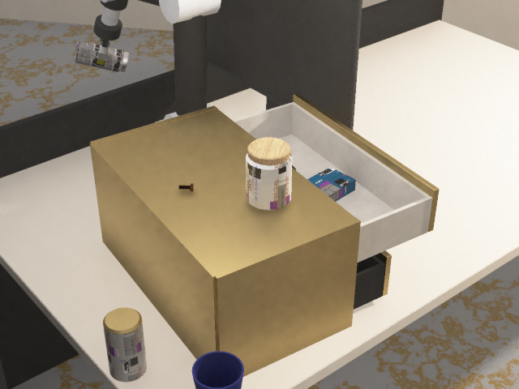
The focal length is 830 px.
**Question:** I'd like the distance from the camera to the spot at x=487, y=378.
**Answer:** Roughly 235 cm.

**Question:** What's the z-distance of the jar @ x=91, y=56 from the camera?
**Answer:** Roughly 231 cm.

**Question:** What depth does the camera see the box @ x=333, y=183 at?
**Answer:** Roughly 168 cm.

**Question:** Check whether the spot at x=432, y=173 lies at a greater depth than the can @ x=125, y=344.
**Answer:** Yes.

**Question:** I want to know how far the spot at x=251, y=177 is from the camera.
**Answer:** Roughly 143 cm.

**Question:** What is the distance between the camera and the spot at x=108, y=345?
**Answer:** Roughly 141 cm.

